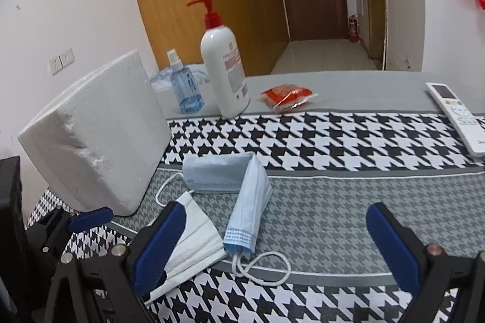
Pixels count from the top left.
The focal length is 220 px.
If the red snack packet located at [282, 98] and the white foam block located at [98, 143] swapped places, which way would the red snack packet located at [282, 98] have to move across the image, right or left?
Left
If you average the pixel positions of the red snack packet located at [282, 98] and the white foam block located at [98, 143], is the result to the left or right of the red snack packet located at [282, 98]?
Left
